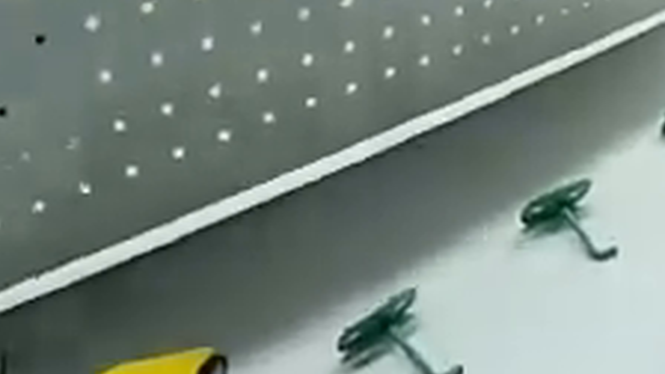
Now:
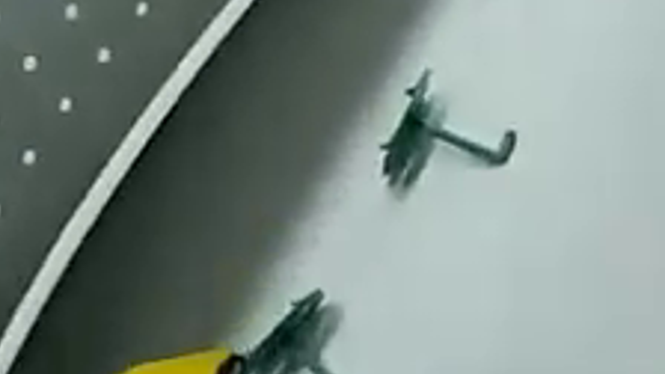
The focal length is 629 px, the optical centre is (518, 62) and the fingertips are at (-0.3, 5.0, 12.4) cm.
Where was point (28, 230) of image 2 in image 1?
[60, 238]
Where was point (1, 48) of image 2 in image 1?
[101, 103]
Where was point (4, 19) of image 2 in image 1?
[115, 82]
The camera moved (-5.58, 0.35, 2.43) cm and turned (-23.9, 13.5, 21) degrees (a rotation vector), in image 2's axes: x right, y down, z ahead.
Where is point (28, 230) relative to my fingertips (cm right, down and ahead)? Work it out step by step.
Same point in image 1: (60, 238)
Lens distortion: too large to triangulate
Depth ≈ 18.3 cm
Right of the camera ≈ -19.1 cm
Down from the camera ≈ 6.5 cm
From the fingertips = (right, down, depth) − fingertips = (-19.1, 6.5, 18.3) − (-0.3, 5.0, 12.4) = (-18.8, 1.5, 5.9) cm
Between the fingers? no
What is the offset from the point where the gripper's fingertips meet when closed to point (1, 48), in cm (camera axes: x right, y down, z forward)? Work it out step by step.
Same point in image 1: (101, 103)
Lens distortion: too large to triangulate
Depth ≈ 16.0 cm
Right of the camera ≈ -17.6 cm
Down from the camera ≈ -0.5 cm
From the fingertips = (right, down, depth) − fingertips = (-17.6, -0.5, 16.0) − (-0.3, 5.0, 12.4) = (-17.3, -5.5, 3.6) cm
Between the fingers? no
